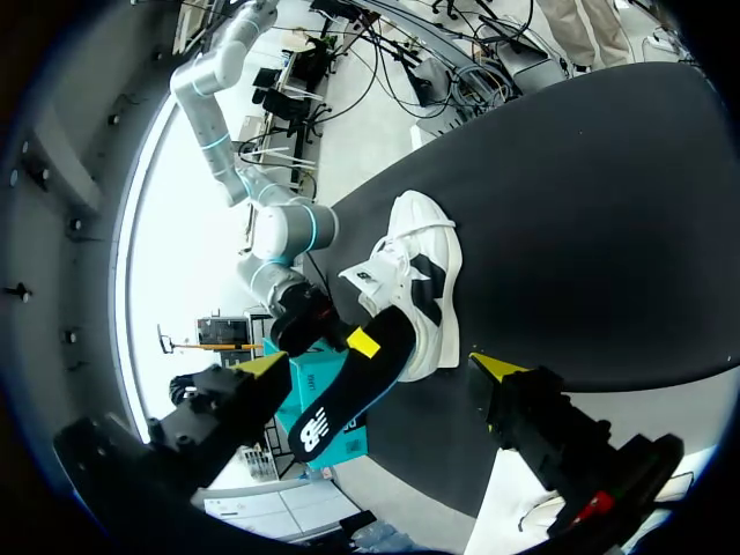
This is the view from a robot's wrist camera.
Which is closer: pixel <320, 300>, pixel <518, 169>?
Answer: Looks like pixel <518, 169>.
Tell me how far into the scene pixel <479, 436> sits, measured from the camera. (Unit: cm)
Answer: The camera is 28.5 centimeters from pixel <479, 436>.
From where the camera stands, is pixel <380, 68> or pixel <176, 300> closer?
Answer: The closer one is pixel <380, 68>.
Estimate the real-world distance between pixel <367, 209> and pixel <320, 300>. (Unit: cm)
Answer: ~28.6 centimeters
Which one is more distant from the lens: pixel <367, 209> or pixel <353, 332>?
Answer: Pixel <367, 209> is more distant.
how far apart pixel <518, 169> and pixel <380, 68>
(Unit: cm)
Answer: Approximately 254.7 centimeters.
